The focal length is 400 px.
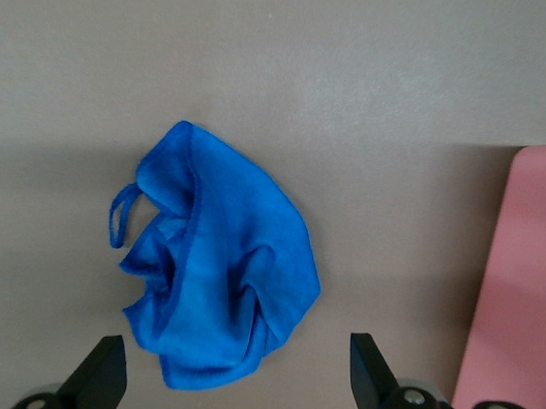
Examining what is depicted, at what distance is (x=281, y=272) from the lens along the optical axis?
0.26 m

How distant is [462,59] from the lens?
0.853 ft

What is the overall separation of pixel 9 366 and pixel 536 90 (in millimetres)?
420

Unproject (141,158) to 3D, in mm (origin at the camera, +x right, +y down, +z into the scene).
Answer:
(-89, -31, 268)

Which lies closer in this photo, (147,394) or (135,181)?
(135,181)

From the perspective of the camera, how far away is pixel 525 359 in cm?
22.6

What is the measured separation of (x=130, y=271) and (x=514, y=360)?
242 mm

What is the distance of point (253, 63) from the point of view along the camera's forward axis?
0.844 ft

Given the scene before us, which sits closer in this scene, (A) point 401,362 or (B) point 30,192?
(B) point 30,192

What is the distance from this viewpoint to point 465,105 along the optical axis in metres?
0.27

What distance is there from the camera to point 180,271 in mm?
236

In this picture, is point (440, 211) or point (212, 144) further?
point (440, 211)

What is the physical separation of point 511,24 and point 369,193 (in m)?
0.14

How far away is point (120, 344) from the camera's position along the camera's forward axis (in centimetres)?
14.4

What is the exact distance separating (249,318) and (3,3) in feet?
0.83

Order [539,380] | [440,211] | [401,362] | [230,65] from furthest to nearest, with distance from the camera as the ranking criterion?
[401,362] → [440,211] → [230,65] → [539,380]

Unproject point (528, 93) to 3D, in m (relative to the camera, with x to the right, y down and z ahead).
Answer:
(0.169, -0.074, 0.265)

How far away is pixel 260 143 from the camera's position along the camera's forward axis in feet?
0.88

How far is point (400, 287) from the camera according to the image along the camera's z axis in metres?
0.29

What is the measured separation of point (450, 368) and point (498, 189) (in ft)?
0.45

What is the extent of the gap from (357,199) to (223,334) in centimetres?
12.4

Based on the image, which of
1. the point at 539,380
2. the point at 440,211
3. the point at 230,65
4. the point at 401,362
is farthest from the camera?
the point at 401,362

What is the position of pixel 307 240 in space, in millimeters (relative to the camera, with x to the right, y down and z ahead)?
(23, 23, 266)
